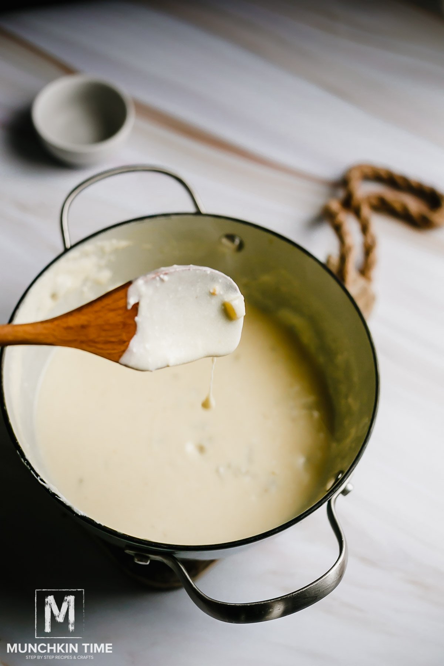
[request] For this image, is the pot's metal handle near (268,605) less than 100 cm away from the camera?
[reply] yes
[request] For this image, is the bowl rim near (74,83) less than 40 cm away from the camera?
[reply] no
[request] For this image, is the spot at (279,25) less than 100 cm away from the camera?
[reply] yes
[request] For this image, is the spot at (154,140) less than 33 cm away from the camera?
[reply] no
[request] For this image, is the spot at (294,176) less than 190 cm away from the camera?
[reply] yes
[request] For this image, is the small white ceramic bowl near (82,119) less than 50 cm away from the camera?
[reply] no
